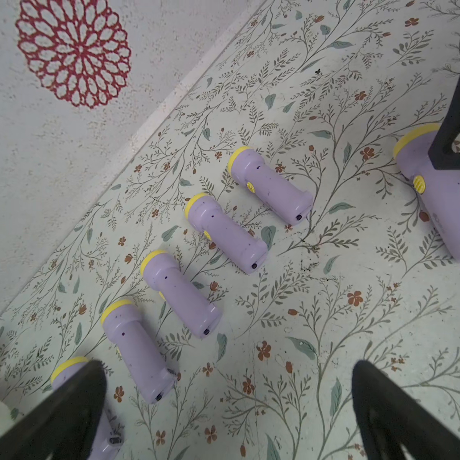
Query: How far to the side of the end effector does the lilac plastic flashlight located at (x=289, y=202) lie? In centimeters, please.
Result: 6.4 right
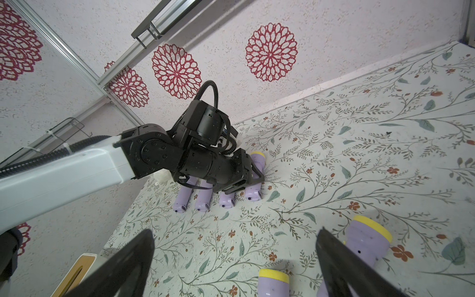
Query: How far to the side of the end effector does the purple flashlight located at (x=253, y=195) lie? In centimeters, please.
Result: 3.9 right
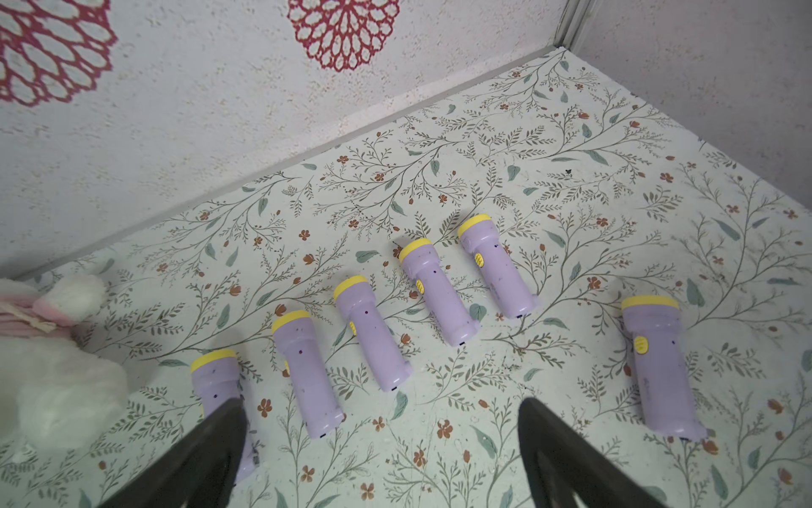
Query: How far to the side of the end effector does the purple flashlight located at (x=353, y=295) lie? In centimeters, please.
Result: 3.8 left
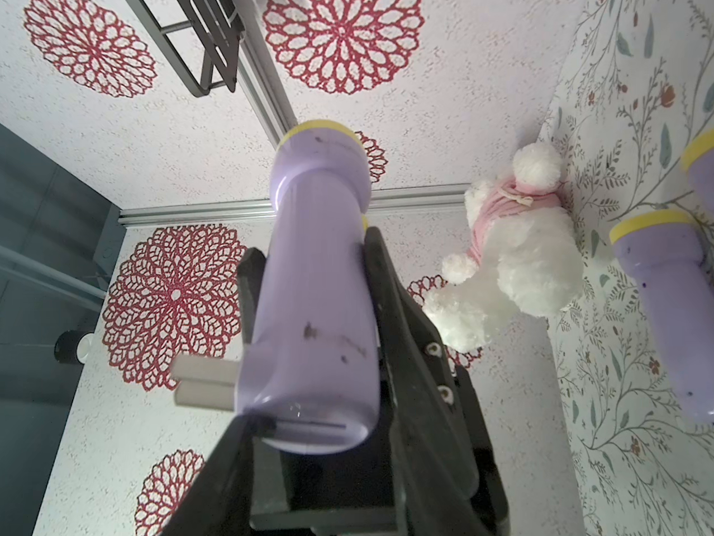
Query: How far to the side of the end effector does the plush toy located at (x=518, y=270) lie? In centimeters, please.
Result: 18.7 right
